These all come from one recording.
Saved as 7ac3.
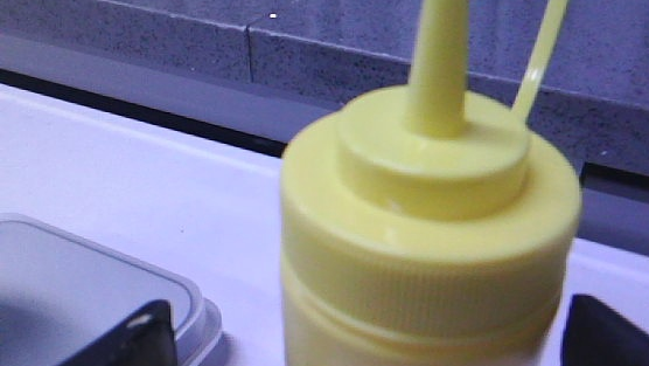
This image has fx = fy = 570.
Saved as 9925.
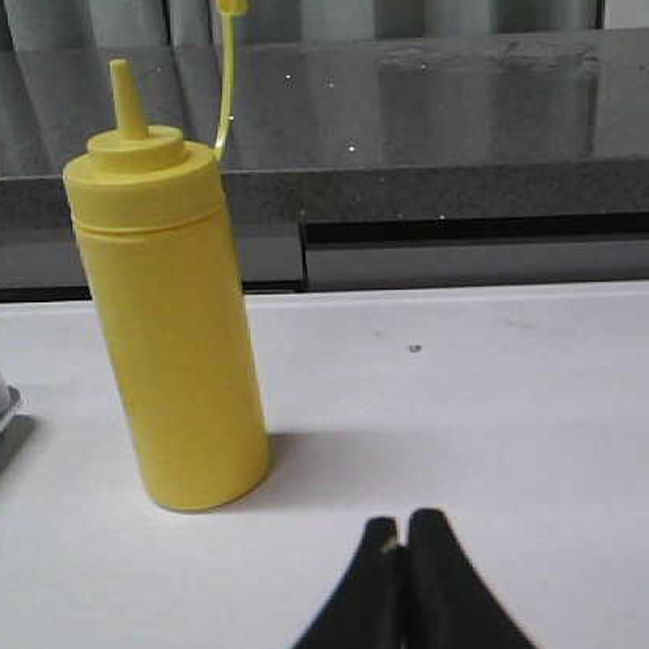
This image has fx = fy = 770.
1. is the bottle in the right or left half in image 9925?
left
